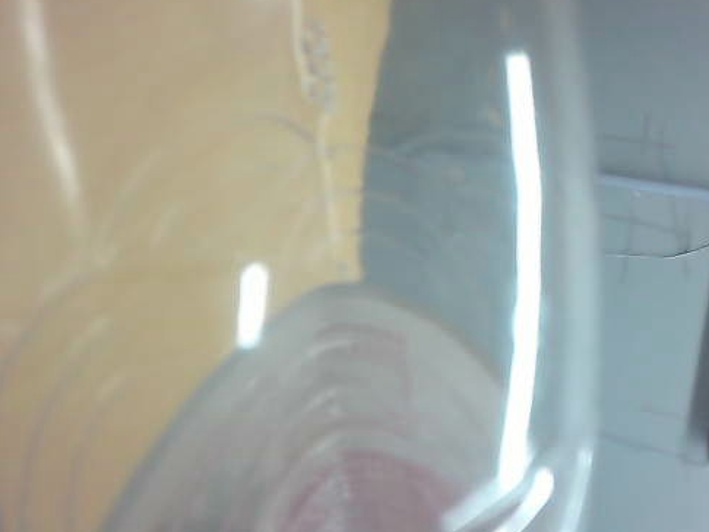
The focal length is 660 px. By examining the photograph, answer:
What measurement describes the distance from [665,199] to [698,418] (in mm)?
481

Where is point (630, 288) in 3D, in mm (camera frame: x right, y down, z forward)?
(620, 51, 1455)

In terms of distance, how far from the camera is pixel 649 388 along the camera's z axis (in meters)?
1.430

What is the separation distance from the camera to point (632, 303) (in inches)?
57.20

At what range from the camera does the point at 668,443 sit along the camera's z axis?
1.408m

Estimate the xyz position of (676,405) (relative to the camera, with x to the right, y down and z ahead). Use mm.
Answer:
(702, 305, 1405)

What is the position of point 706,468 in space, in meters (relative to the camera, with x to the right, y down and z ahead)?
(0.754, 0.434, 1.371)

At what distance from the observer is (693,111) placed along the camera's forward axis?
140.0cm

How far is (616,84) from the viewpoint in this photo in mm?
1468

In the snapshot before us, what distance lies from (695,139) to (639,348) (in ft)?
1.543

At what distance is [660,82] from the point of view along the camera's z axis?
56.27 inches

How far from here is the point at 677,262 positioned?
4.630 feet

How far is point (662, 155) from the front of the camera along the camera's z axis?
142.8 centimetres

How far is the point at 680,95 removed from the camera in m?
1.411
